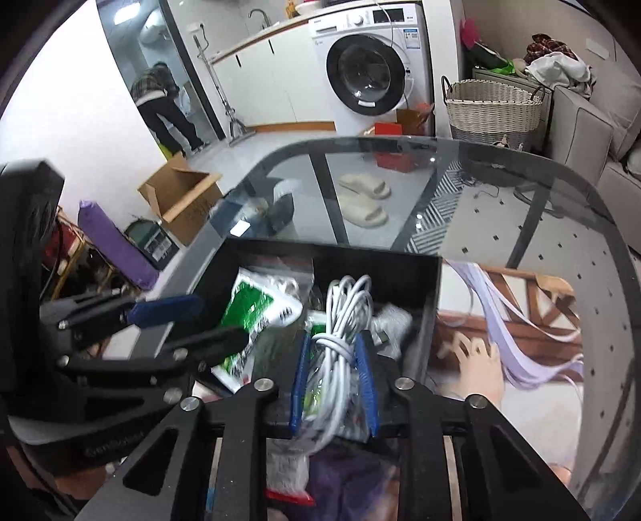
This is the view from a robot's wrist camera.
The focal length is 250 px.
Q: Please estimate how far the person seen at (160, 108) lies from the spot at (442, 114). Give it in centimeters. Reply in plain English.
A: Around 224.0 cm.
Q: Please estimate how far the pouch seen at (252, 309) lies from the box seen at (361, 257). Give it in centimeters. Reply in plain English.
A: Around 8.8 cm.
Q: Please estimate how far the spot at (245, 87) lies from the printed anime mat seen at (521, 321). Give it in centimeters. Reply in plain English.
A: Around 220.0 cm.
Q: Please estimate how far the spot at (242, 213) lies from the spot at (207, 348). Give it in centimeters. Reply in plain English.
A: Around 33.1 cm.
Q: Please estimate how far the spot at (412, 409) lies from the spot at (485, 268). Give it in centimeters. Reply in plain English.
A: Around 19.4 cm.
Q: Work out how far the printed anime mat seen at (521, 321) is from the camera's viewpoint. Give it in centimeters. Reply in plain English.
A: Its depth is about 16.6 cm.
Q: Give me the depth of the person seen at (160, 108). Give it in centimeters. Reply in plain English.
A: That's 139.0 cm.
